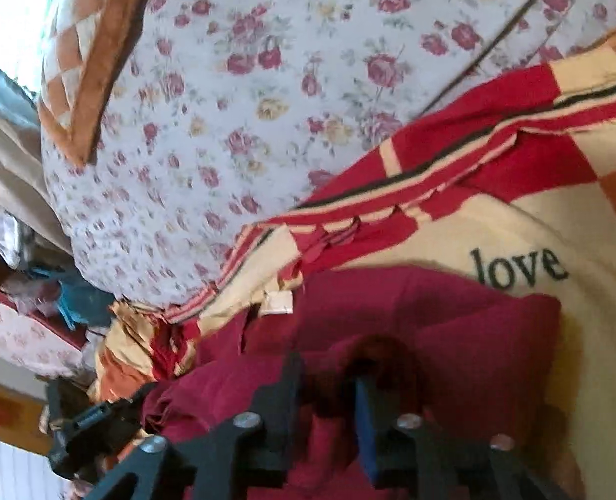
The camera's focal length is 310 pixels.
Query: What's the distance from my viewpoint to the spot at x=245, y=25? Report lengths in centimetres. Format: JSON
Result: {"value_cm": 21.6}
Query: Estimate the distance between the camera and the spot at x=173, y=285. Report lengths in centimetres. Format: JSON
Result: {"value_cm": 51.1}
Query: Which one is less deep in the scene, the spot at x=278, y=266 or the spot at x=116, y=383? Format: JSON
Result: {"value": "spot at x=278, y=266"}
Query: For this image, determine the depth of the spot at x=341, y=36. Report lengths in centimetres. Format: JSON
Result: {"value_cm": 19.2}
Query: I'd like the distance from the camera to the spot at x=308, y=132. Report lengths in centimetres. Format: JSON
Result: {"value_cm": 24.7}
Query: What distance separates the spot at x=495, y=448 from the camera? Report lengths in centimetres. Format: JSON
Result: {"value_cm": 5.8}
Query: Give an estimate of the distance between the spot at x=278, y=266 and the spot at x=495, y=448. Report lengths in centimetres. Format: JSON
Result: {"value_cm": 27.6}
